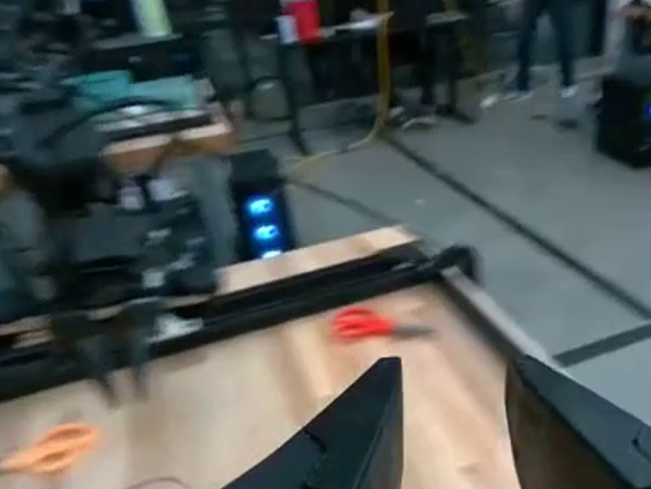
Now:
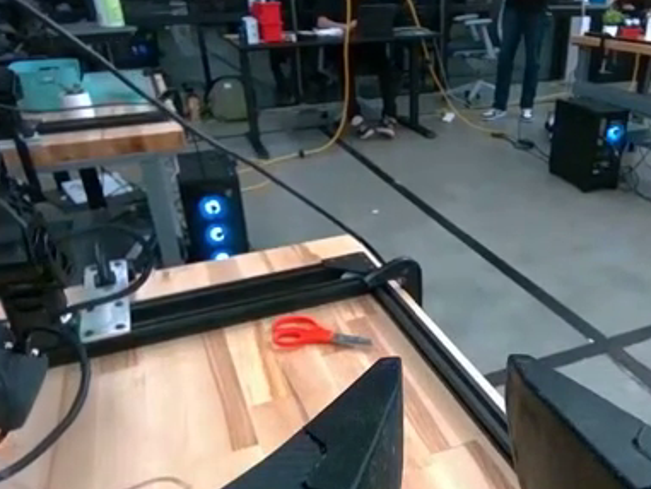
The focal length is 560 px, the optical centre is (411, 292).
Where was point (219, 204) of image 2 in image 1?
[266, 203]
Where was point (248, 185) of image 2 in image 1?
[293, 182]
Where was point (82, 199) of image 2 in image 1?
[136, 205]
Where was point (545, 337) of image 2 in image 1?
[601, 320]
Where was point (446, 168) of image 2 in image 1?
[488, 153]
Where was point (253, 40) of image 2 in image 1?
[289, 38]
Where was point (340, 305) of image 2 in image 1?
[400, 294]
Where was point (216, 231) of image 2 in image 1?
[266, 229]
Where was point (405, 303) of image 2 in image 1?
[464, 290]
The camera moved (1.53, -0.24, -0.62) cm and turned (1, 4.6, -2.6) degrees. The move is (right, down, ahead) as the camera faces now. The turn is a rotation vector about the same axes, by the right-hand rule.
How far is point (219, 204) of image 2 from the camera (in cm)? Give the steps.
In image 1: (266, 203)
Lens distortion: small
Without the rotation = (266, 203) rotated by (-1, -4.6, 2.6) degrees = (221, 203)
Parallax in x = 221 − 219 = 2 px, too small to triangulate
Estimated depth ≈ 227.9 cm
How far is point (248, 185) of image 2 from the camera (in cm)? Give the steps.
In image 1: (293, 182)
Lens distortion: small
Without the rotation = (293, 182) rotated by (-1, -4.6, 2.6) degrees = (251, 184)
Parallax in x = 251 − 248 = 3 px, too small to triangulate
Estimated depth ≈ 355.0 cm
